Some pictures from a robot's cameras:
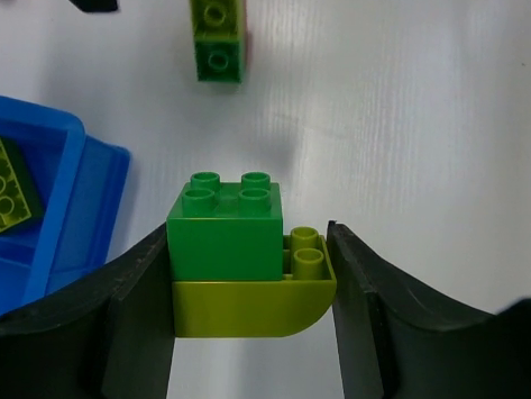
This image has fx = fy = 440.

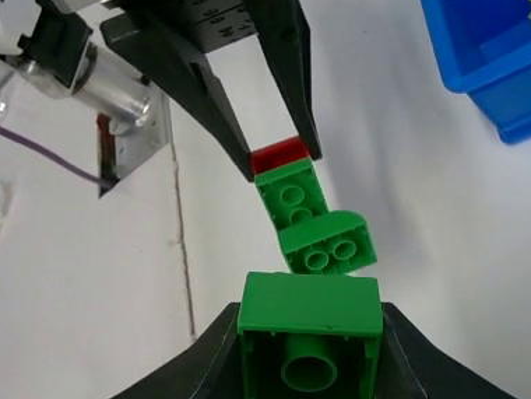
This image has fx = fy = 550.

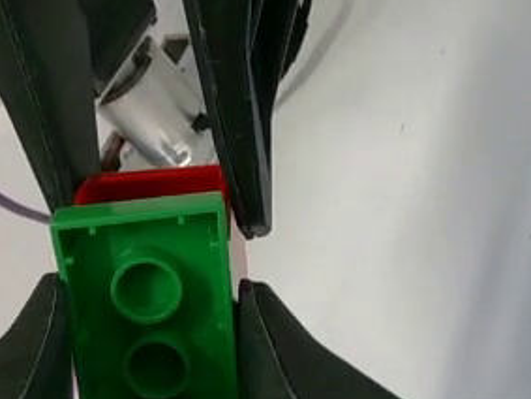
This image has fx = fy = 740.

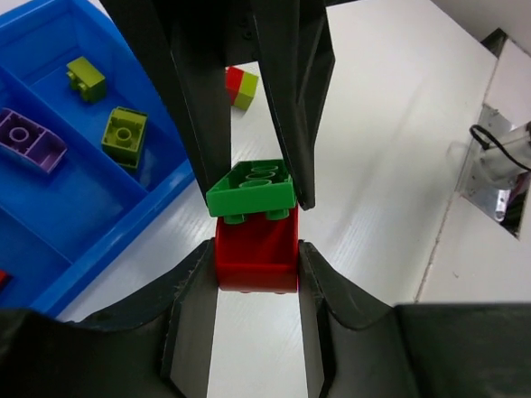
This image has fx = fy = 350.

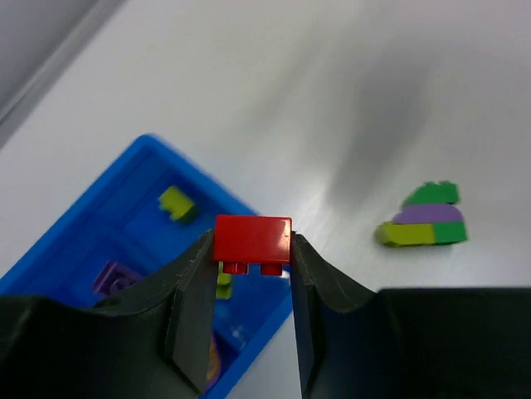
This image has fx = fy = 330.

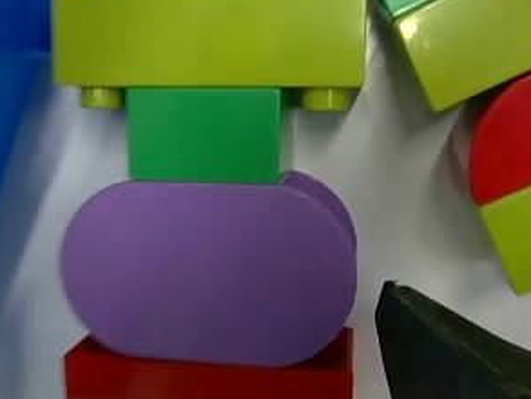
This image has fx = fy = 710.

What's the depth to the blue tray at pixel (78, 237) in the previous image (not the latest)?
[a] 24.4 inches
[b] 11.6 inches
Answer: b
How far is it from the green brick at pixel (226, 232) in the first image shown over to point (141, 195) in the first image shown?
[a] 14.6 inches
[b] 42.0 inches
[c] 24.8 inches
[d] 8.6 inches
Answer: d
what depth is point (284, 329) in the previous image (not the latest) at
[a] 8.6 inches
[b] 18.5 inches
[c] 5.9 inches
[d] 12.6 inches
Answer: d
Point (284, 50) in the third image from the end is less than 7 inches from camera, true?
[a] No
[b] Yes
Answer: b
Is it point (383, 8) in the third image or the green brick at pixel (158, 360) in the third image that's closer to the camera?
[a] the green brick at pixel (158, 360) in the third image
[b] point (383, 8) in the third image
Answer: a
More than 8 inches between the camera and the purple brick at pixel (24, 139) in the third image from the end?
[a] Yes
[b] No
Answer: a
